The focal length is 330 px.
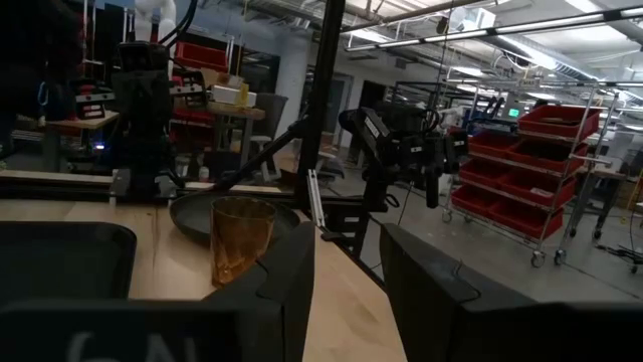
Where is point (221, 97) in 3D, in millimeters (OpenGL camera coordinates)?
(-723, 616, -2289)

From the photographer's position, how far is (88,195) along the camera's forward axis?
25.44 inches

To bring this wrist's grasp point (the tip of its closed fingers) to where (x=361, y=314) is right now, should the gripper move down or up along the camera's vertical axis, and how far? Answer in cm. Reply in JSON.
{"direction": "down", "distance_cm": 16.3}

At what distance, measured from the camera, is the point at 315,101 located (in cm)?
77.7

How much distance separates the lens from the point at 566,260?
336.8cm

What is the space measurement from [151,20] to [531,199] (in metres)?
3.580

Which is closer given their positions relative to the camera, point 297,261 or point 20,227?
point 297,261

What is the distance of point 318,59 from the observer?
0.759 meters

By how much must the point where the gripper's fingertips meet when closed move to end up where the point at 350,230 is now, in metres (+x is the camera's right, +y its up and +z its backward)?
(0.064, -0.112, -0.814)

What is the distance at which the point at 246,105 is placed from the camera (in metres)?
2.350

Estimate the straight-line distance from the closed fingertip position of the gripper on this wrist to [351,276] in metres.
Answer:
0.470

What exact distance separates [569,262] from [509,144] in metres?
1.372

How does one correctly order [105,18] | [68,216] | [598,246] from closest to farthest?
1. [68,216]
2. [105,18]
3. [598,246]

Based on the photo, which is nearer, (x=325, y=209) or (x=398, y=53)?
(x=325, y=209)

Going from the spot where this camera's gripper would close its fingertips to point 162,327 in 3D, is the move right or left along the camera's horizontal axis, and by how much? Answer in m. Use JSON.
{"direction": "left", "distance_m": 0.027}

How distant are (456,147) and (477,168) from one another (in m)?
3.238

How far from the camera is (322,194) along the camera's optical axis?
92.7 centimetres

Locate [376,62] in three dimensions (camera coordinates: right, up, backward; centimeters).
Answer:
(85.0, 197.8, -528.1)

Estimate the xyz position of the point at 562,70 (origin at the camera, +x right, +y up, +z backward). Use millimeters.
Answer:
(3405, 1623, -4600)

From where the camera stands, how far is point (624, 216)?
414.1cm

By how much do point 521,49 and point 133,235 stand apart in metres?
5.489

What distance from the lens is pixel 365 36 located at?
5.164 meters

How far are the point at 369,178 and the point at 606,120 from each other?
3.470 meters

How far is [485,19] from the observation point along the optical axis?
430.1 cm

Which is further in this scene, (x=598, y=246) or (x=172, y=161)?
(x=598, y=246)

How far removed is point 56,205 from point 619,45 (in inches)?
229.75

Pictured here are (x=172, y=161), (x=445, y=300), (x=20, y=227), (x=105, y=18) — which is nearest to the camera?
(x=445, y=300)
